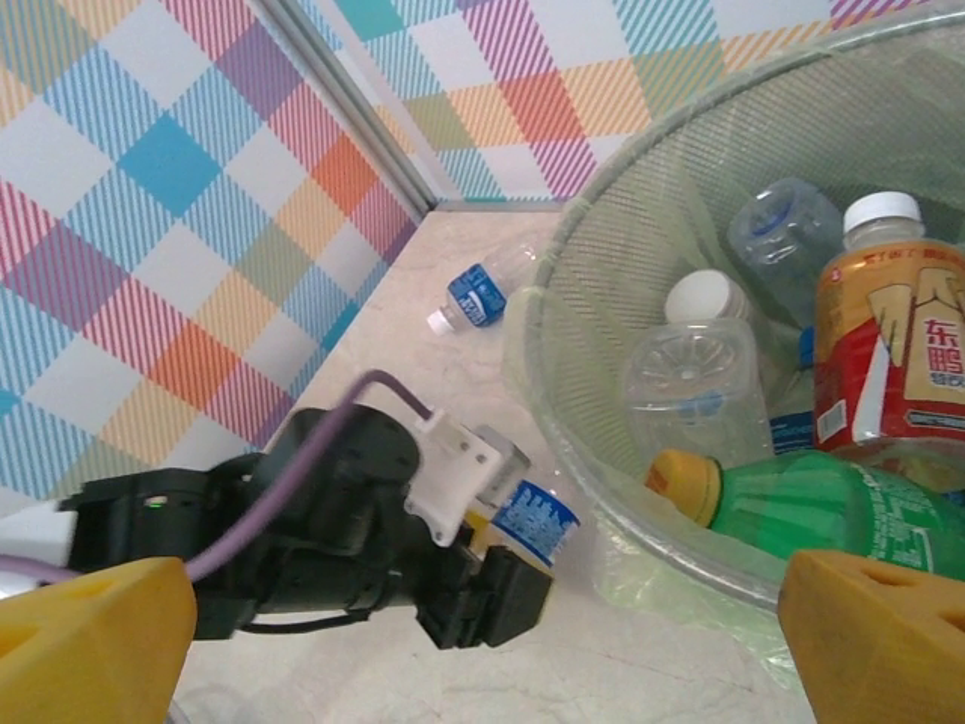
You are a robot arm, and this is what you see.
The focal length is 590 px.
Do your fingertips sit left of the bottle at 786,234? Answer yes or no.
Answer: yes
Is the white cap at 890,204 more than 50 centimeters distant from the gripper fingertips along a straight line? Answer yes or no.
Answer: no
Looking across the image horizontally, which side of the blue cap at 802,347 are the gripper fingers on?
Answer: left
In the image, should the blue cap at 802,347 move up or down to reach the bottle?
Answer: up
